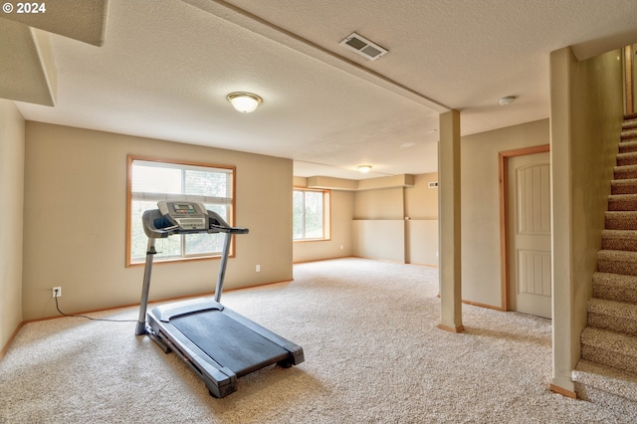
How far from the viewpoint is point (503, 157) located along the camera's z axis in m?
3.73

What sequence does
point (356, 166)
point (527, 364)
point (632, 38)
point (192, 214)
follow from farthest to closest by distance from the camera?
point (356, 166)
point (192, 214)
point (527, 364)
point (632, 38)

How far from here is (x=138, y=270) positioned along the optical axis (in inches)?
158

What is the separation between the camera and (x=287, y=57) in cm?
209

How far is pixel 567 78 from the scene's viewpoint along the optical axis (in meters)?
1.95

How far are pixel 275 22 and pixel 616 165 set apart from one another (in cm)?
388

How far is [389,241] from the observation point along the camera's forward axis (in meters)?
8.04

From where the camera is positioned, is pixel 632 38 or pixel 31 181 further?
pixel 31 181

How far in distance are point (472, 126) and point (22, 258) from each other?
5.44 metres

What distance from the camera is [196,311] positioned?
3.16 meters

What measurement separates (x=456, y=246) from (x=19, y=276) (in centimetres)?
464

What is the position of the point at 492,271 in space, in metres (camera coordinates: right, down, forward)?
(2.23, 0.76, 3.83)

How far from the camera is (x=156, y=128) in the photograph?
370cm

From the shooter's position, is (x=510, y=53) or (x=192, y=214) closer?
(x=510, y=53)

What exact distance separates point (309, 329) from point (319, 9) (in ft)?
9.10

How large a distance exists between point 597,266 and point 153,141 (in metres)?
5.14

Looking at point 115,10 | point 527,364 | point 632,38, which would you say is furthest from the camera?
point 527,364

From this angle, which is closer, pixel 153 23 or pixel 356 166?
pixel 153 23

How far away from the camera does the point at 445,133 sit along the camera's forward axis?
3121 millimetres

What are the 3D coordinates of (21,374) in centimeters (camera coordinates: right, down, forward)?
(-221, 121, 221)

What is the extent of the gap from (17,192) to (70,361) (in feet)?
6.21

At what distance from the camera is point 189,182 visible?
4516mm

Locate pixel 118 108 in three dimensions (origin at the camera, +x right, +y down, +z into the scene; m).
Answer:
(-2.02, -1.04, 3.02)
